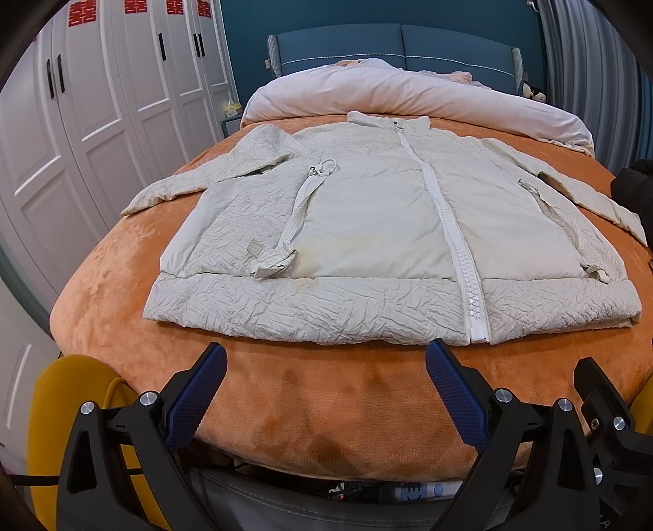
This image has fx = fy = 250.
distance from camera to the surface at [392, 364] in cm? 15.3 cm.
Tell me the distance from the viewpoint to the surface at [429, 87]. Give it in cm. 69.9 cm.
If you measured straight from the surface at [413, 213] to the surface at [162, 128] with a ruler, what would you get in cm? 151.3 cm.
What is the true 3D distance from the surface at [409, 132] to the surface at [252, 429] in cm? 57.8 cm.
Find the distance between the surface at [273, 275] and the camera. Give it in cm. 17.7 cm.
What is the Euclidean distance between the surface at [429, 87] and the surface at [392, 364] in cm? 99.4 cm.
